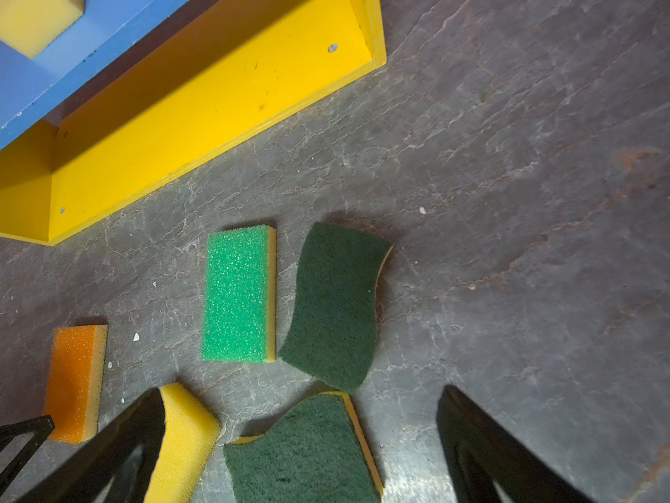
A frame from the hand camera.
Q: To come in line with the stationary gripper, must the green-topped sponge at [237, 294] move to the left? Answer in JSON.
A: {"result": false}
Q: is the green-topped sponge at [237, 294] down or up from the dark green wavy sponge at [304, 449] in the frame
Answer in JSON.
A: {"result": "up"}
